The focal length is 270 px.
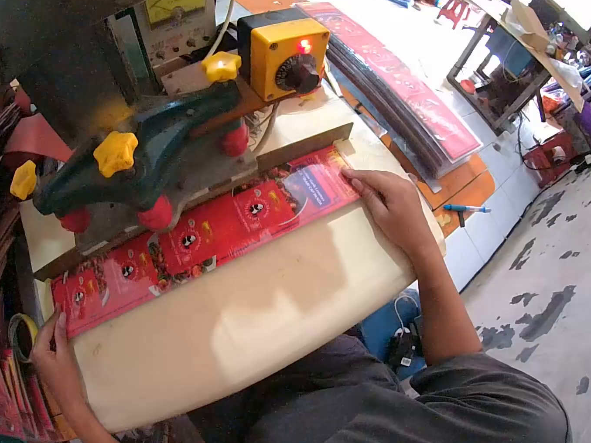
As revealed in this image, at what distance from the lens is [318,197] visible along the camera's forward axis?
0.393 metres

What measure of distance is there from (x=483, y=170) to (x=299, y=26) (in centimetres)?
50.0

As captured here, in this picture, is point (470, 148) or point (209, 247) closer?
point (209, 247)

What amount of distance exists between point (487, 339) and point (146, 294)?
946mm

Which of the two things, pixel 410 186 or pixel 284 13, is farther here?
pixel 410 186

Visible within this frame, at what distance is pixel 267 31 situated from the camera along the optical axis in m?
0.194

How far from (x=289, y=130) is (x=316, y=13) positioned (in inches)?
15.30

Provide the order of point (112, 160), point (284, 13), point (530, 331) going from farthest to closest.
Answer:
point (530, 331) > point (284, 13) > point (112, 160)

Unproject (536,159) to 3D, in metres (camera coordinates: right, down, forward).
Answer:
(2.174, -0.564, 1.643)

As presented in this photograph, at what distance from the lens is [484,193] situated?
0.452 m

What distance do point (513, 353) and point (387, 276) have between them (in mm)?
547

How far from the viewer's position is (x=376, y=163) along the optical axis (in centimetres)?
43.1

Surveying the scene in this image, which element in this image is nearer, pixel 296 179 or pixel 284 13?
pixel 284 13

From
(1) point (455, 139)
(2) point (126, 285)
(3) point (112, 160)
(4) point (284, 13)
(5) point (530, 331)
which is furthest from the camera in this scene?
(5) point (530, 331)

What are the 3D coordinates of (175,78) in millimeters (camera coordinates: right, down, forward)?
(-141, -167, 259)

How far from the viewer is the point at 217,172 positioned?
0.988 feet

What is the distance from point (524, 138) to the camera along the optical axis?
1917 millimetres

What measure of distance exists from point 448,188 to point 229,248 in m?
0.397

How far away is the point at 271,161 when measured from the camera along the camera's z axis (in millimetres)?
410

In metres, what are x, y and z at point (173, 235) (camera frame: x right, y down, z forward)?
(-0.173, 0.021, 0.354)

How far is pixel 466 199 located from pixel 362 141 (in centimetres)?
23.3

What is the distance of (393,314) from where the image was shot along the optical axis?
2.250ft

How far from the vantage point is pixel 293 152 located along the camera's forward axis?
1.380ft
